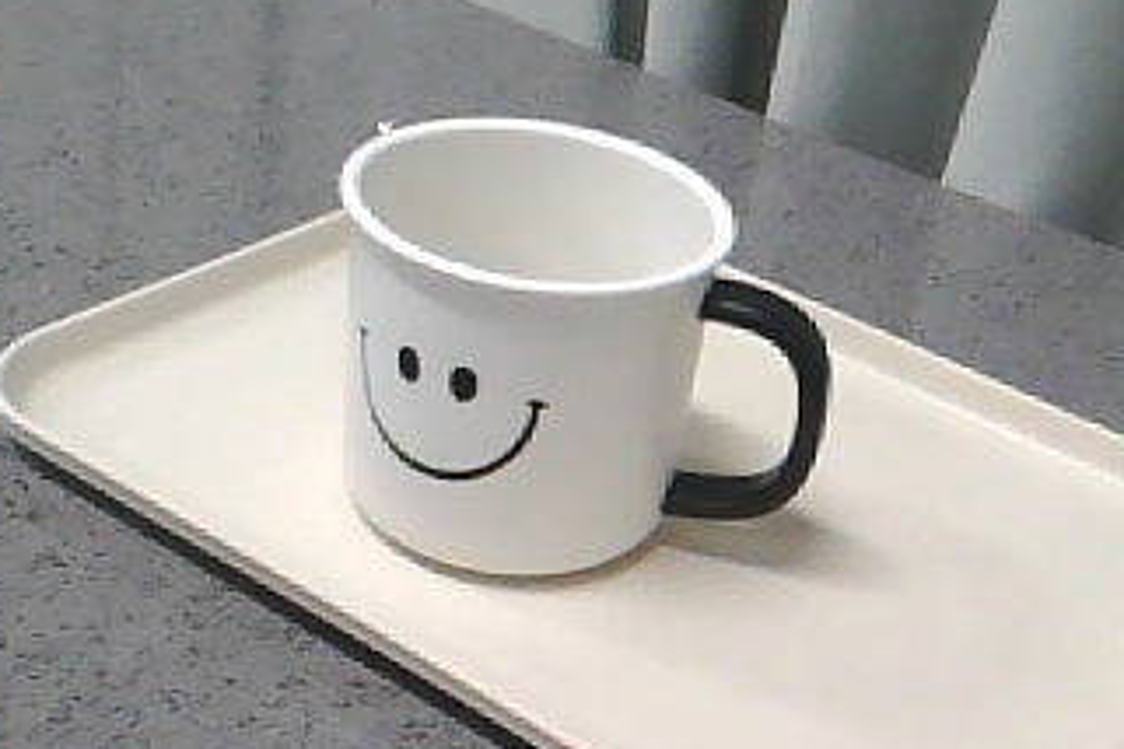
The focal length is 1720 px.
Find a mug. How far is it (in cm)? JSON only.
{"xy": [540, 288], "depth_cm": 37.1}
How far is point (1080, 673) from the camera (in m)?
0.432
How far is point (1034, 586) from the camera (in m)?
0.461
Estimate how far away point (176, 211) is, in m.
0.568
